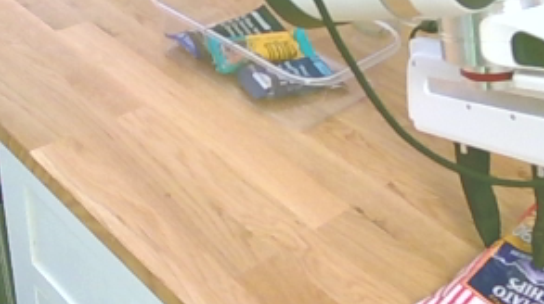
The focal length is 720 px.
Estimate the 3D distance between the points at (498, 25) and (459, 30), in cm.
3.0
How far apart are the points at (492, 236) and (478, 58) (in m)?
0.188
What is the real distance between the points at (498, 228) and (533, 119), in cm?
14.5
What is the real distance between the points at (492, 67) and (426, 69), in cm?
8.5
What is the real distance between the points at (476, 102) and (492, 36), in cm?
7.9
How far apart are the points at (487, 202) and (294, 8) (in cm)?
25.3
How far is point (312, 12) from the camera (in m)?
0.485
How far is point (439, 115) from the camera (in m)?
0.600
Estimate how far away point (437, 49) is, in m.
0.583
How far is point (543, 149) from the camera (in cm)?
51.0
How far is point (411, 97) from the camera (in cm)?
62.5
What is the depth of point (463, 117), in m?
0.574
